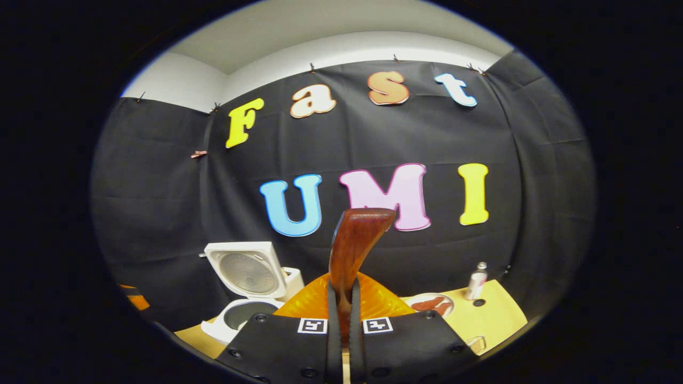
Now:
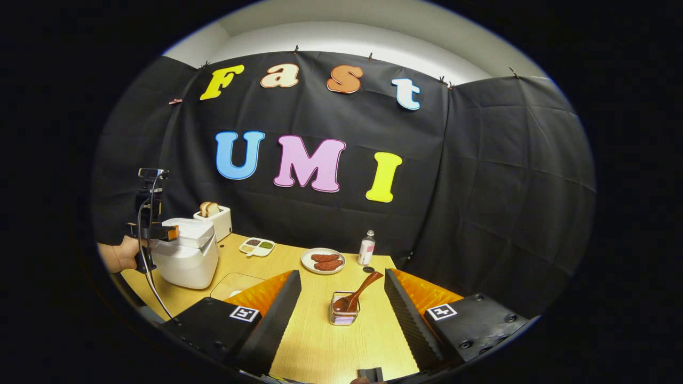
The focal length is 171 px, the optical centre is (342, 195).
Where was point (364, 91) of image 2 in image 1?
[416, 96]
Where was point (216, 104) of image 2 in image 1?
[247, 148]
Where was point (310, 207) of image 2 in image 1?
[399, 252]
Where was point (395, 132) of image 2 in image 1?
[467, 137]
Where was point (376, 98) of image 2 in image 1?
[431, 103]
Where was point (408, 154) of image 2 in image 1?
[490, 158]
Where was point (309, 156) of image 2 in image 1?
[385, 191]
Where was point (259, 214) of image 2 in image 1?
hidden
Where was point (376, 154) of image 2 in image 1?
[460, 169]
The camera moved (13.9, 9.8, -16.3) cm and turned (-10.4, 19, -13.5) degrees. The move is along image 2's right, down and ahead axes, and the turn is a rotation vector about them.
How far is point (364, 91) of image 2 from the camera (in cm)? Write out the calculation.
In image 1: (416, 96)
Lens distortion: too large to triangulate
Depth by eye ≈ 79.9 cm
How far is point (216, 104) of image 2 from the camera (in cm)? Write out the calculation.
In image 1: (247, 148)
Lens distortion: too large to triangulate
Depth by eye ≈ 70.4 cm
